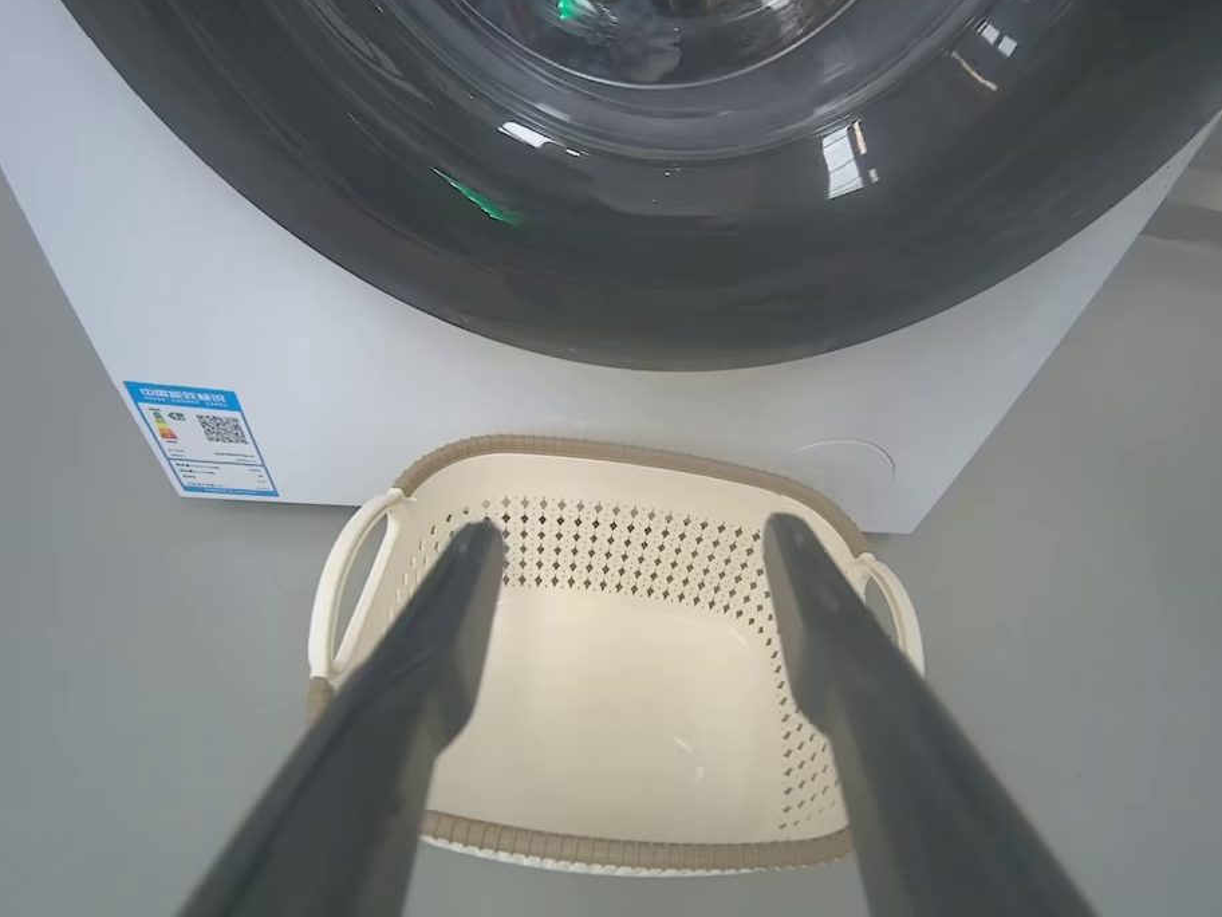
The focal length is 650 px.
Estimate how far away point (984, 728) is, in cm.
44.7
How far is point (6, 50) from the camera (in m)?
0.25
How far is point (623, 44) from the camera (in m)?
0.29
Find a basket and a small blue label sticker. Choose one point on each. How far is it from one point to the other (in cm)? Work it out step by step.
Basket: pixel (637, 760), depth ≈ 40.2 cm
Small blue label sticker: pixel (197, 422), depth ≈ 41.0 cm
Difference across the image ≈ 35.1 cm
Depth difference = 41.0 - 40.2 = 0.8 cm
Straight-line distance = √(difference across the image² + depth difference²) = √(35.1² + 0.8²) = 35.1 cm
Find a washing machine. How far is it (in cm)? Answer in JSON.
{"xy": [709, 204], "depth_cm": 30.0}
